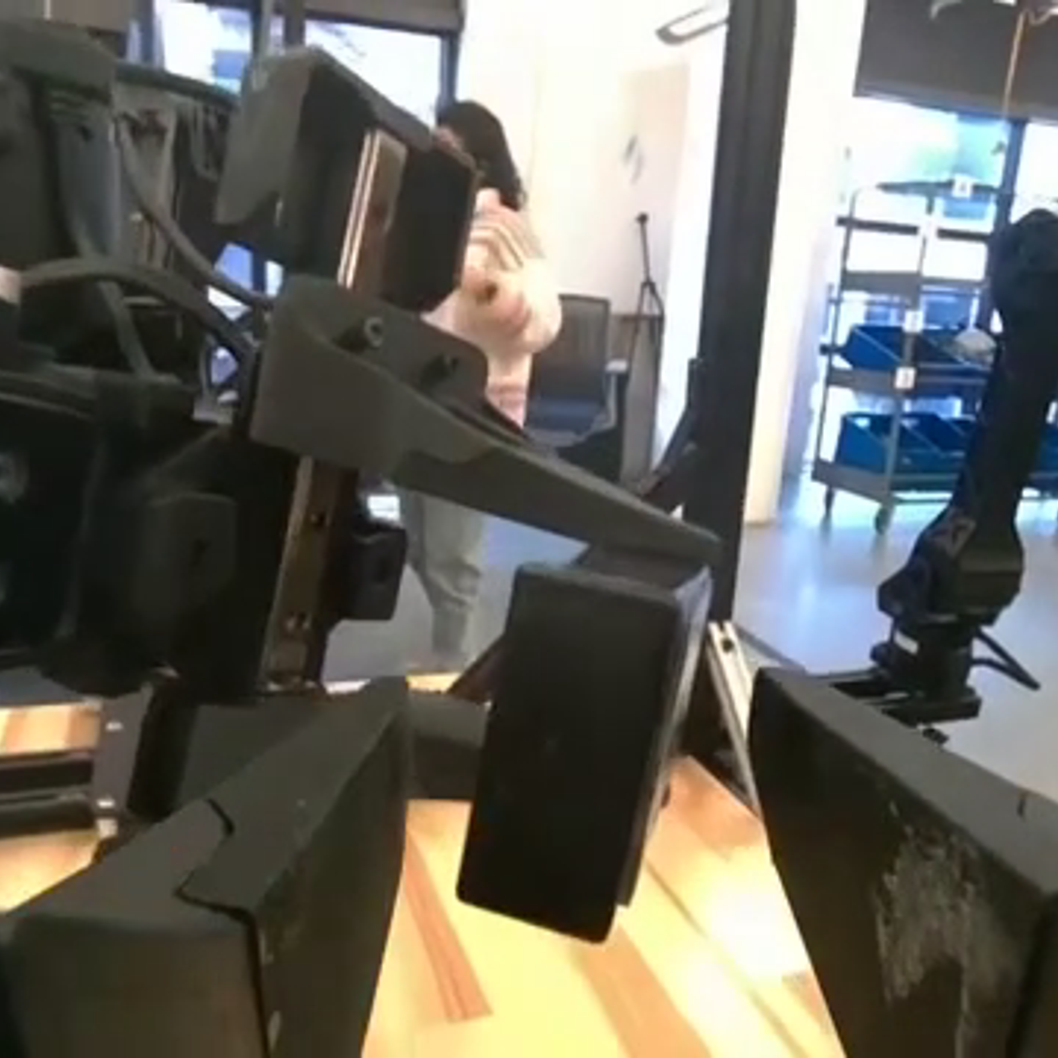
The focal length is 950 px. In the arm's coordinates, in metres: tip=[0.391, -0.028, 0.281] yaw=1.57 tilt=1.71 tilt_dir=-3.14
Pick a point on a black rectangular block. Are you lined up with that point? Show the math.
Black rectangular block: at (574, 745)
Where the gripper would land if lowered vertically: (591, 747)
Offset right in the picture ≈ -0.002 m
Offset up in the picture ≈ 0.002 m
Picture right, in the arm's axes = (cos(yaw), sin(yaw)) = (cos(1.57), sin(1.57)) = (0.001, 1.000)
Picture up, in the arm's axes = (-sin(yaw), cos(yaw)) = (-1.000, 0.001)
Move = offset right · picture right + offset up · picture up = -0.002 · (0.001, 1.000) + 0.002 · (-1.000, 0.001) = (-0.002, -0.002) m
Goal = tip + move = (0.391, -0.028) + (-0.002, -0.002) = (0.389, -0.030) m
Length of the move = √((-0.002)² + (-0.002)²) = 0.003 m
Lined up (within 0.02 m)? 0.003 < 0.02, so yes
